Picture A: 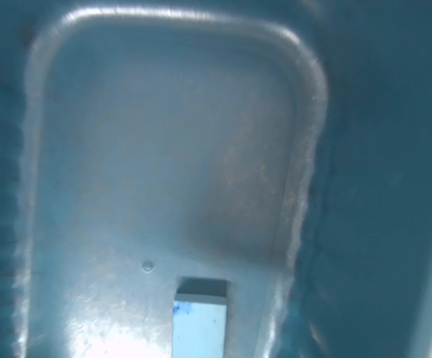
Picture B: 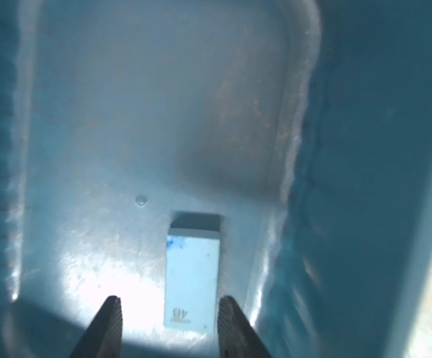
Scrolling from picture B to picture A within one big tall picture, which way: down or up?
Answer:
up
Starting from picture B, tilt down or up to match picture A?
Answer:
up
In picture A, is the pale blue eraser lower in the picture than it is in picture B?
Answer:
yes
